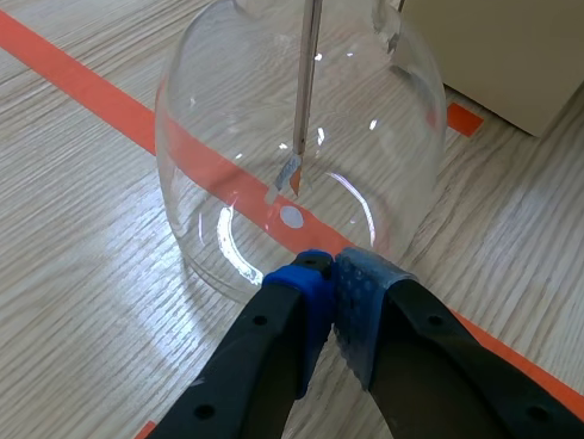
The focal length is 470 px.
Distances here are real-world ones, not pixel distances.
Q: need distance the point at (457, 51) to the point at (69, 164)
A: approximately 7.9 inches
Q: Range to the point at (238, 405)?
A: approximately 2.7 inches
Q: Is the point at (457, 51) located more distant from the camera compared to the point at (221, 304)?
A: yes
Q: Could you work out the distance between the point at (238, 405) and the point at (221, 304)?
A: approximately 4.4 inches
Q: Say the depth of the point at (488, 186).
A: approximately 8.9 inches
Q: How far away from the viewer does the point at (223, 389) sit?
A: approximately 2.8 inches
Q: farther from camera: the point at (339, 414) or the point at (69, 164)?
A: the point at (69, 164)
